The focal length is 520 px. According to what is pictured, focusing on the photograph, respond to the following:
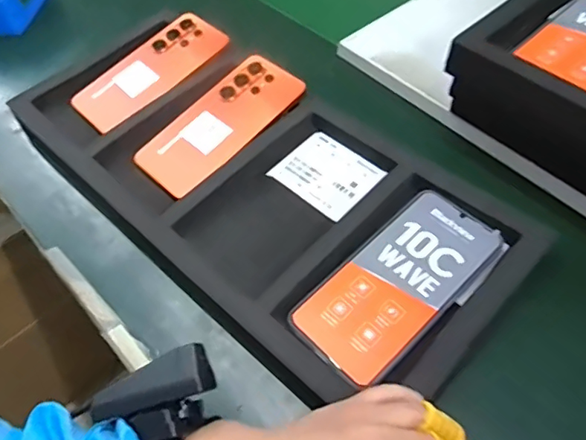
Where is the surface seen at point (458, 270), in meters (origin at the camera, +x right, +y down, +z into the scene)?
(0.127, 0.038, 0.414)

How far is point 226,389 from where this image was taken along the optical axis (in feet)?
1.283

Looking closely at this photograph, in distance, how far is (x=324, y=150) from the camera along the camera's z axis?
504 millimetres

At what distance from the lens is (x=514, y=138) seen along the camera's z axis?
18.69 inches

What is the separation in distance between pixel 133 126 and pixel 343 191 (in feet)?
0.713

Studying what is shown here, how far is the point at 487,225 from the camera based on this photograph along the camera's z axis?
43.4cm

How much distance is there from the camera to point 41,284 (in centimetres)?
84.5

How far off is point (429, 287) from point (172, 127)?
28.1cm

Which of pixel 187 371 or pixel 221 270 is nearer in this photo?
pixel 187 371

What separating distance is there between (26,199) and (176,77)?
196mm

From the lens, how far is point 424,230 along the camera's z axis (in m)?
0.435

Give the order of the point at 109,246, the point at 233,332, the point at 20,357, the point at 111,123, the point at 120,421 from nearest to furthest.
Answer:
1. the point at 120,421
2. the point at 233,332
3. the point at 109,246
4. the point at 111,123
5. the point at 20,357

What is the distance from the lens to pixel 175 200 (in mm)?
453

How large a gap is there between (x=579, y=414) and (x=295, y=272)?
0.222 metres

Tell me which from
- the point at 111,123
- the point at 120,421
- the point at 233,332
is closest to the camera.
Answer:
the point at 120,421

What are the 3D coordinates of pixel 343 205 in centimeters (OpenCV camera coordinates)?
(4.3, -1.4, 46.7)

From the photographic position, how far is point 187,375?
0.302m

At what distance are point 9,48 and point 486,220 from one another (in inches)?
24.10

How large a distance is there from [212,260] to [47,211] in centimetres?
18.4

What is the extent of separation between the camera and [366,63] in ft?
1.837

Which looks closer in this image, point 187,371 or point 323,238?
point 187,371

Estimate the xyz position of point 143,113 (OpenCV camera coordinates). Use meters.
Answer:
(-0.152, -0.108, 0.513)

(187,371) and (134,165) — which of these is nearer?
(187,371)
